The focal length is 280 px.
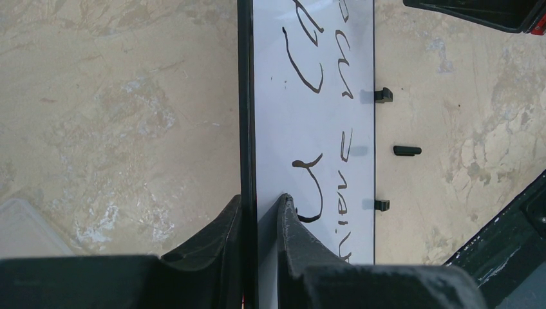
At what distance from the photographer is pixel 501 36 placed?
0.435 meters

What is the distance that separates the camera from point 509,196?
17.66 inches

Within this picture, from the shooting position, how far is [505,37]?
43.7cm

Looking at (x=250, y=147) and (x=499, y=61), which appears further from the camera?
(x=499, y=61)

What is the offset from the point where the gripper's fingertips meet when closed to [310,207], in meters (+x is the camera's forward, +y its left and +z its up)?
(0.033, -0.030, -0.009)

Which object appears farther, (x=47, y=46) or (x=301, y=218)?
(x=47, y=46)

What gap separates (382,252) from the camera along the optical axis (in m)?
0.410

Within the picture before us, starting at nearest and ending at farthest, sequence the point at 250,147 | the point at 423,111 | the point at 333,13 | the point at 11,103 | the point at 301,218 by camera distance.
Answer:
the point at 250,147, the point at 301,218, the point at 333,13, the point at 11,103, the point at 423,111

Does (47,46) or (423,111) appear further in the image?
(423,111)

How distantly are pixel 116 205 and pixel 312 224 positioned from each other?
0.877 ft

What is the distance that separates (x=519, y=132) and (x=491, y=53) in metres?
0.138

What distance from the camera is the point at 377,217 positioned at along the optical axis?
406 mm

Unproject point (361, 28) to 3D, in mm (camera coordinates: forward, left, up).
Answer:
(316, -97, 148)

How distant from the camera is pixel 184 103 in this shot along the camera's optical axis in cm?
34.7

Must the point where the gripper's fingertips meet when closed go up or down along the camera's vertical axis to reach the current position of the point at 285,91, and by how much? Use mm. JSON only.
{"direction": "up", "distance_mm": 59}

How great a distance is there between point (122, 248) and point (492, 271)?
1.811ft

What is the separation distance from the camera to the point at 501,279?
0.443 metres

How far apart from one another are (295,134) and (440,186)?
0.362 meters

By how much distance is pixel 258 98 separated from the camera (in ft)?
0.408

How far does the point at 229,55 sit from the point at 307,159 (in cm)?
23.9

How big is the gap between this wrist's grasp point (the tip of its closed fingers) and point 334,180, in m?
0.098

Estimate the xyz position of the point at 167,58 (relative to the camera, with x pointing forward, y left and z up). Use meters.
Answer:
(0.342, 0.136, 0.123)

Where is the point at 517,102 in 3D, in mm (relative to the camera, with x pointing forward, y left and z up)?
(445, -391, 90)

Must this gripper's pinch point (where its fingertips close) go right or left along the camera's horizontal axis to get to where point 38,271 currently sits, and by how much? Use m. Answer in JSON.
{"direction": "left", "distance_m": 0.020}

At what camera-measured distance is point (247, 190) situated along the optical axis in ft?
0.389

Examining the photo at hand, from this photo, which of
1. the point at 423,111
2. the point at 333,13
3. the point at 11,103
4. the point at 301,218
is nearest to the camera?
the point at 301,218

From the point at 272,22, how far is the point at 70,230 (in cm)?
34.6
